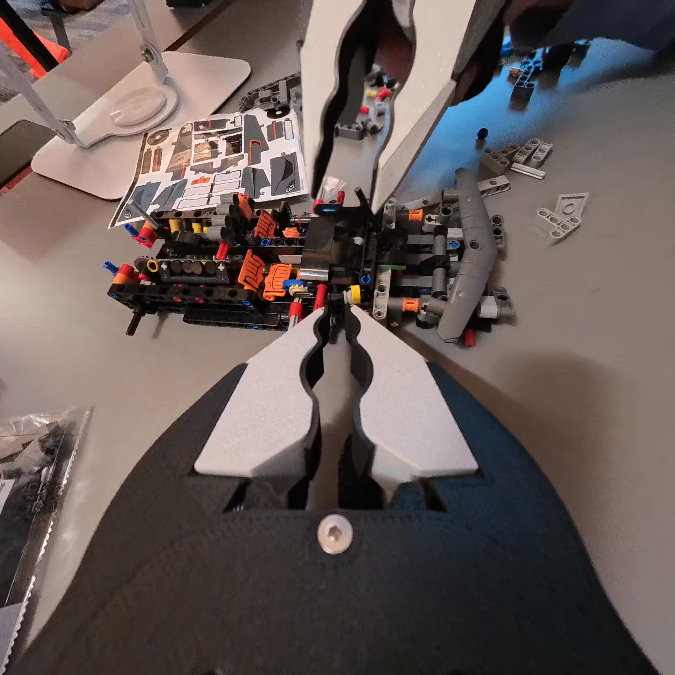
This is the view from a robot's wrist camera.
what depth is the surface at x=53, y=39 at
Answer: ~243.9 centimetres
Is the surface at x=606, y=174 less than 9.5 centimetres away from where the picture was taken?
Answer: No
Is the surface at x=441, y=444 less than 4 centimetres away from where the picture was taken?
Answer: No
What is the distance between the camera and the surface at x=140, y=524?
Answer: ~5.4 centimetres
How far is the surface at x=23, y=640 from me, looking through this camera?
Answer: ~13.8 centimetres
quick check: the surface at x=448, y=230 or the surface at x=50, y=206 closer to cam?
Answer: The surface at x=448, y=230
